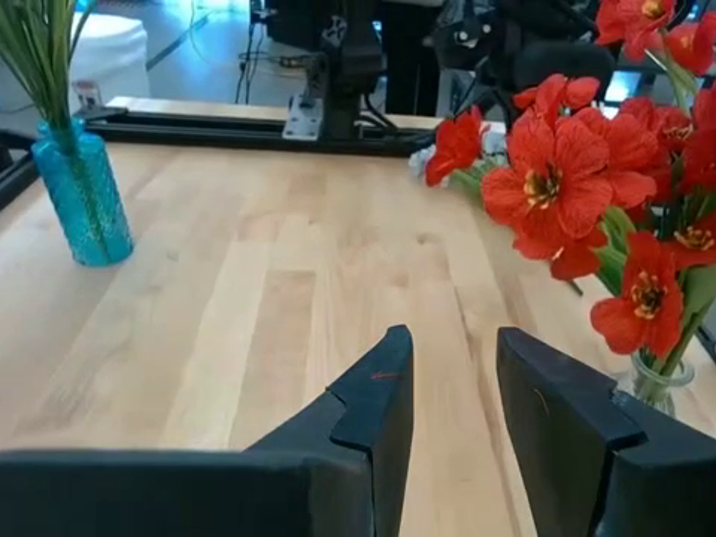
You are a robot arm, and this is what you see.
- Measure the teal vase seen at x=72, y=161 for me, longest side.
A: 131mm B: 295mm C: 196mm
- A: 131mm
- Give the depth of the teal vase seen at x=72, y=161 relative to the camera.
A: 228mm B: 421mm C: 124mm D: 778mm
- B: 421mm
